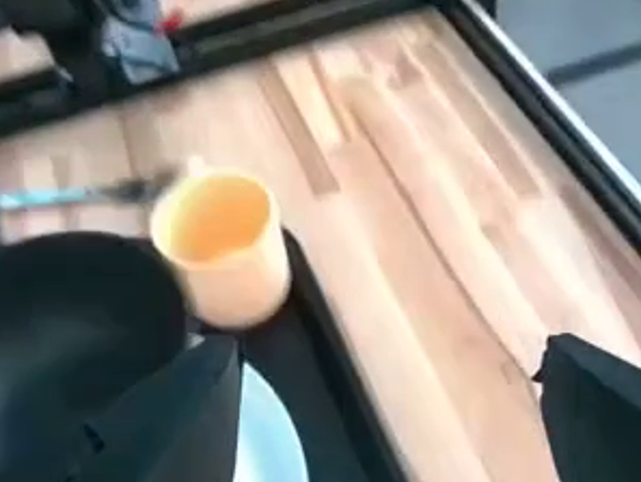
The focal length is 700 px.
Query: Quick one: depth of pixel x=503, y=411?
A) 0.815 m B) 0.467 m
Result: B)
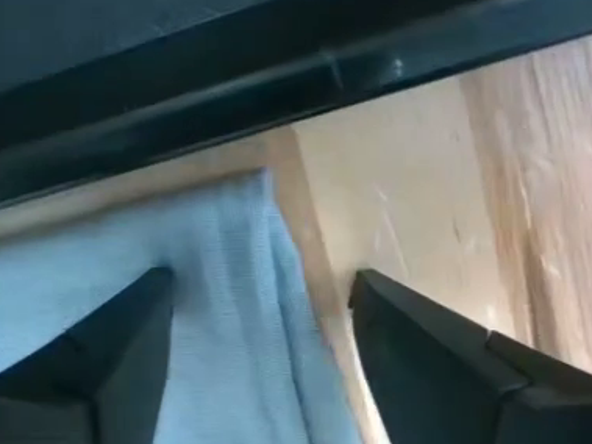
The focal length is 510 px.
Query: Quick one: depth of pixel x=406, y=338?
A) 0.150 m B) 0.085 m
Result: B)
